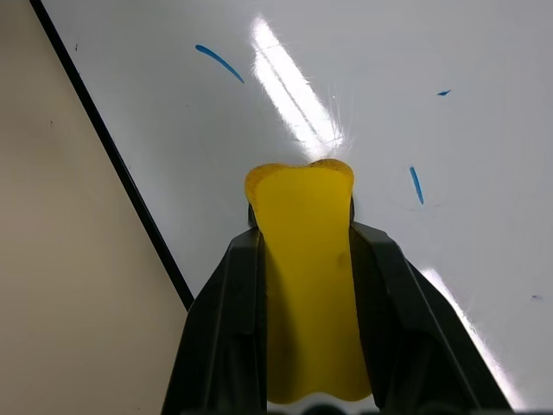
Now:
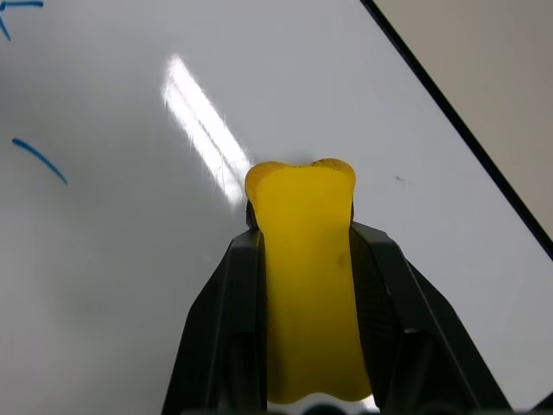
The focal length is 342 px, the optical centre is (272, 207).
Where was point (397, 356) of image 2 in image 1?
on the gripper
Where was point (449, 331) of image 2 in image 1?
on the gripper
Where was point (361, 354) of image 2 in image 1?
on the gripper
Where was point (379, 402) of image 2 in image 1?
on the gripper
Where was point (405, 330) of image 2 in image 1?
on the gripper
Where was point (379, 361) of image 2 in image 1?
on the gripper
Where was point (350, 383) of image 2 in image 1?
on the gripper
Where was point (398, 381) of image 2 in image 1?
on the gripper
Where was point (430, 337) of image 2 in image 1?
on the gripper
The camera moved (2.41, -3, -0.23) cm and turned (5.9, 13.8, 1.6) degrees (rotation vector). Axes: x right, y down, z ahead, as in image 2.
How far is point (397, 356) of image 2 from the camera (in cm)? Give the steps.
Match in image 1: it moves with the camera, so can't triangulate
Depth ≈ 6.4 cm
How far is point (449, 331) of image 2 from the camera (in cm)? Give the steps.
Match in image 1: it moves with the camera, so can't triangulate
Depth ≈ 6.2 cm
